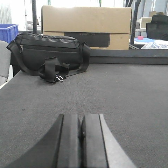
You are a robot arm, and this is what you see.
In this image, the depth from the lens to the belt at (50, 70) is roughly 0.62m.
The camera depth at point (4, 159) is 0.29m.
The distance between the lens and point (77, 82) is 0.65m.
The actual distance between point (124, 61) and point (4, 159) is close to 0.76m.
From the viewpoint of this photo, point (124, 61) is 0.92m away.
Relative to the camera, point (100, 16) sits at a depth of 0.86m.
